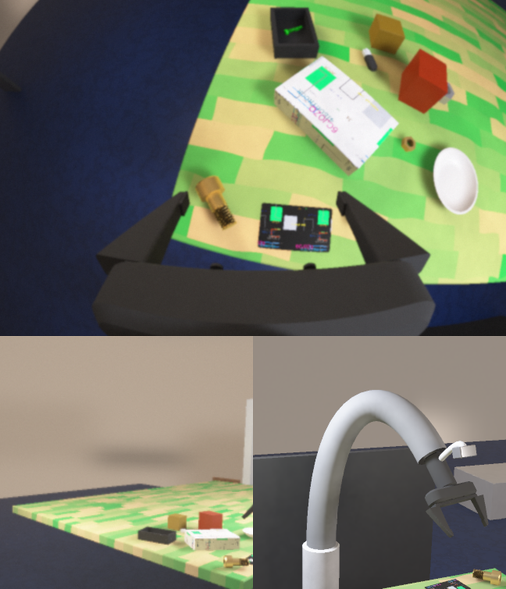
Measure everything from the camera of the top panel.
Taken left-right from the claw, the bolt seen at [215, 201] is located 52 millimeters to the left.
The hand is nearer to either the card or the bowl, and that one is the card.
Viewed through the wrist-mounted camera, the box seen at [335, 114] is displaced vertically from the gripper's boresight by 26 millimeters up.
